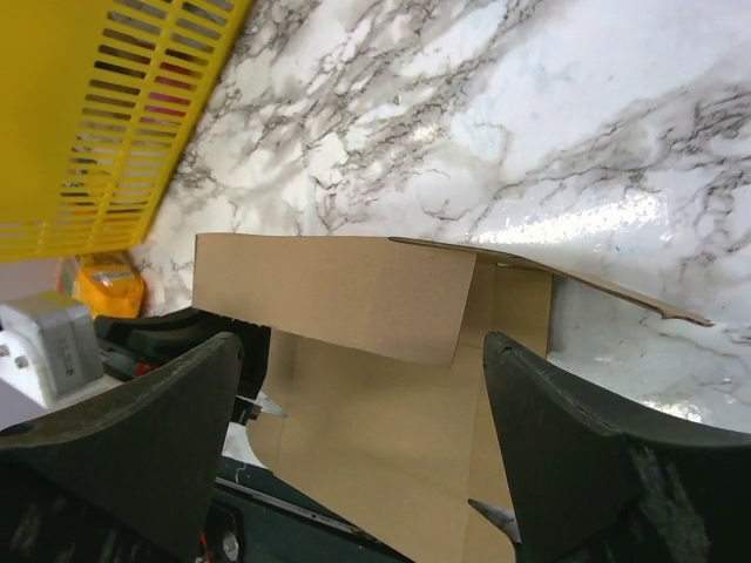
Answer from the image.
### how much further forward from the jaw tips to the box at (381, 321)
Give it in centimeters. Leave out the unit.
3.0

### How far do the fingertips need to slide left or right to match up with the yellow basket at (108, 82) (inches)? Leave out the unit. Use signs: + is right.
-8.9

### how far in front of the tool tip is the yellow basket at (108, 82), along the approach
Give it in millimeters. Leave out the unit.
307

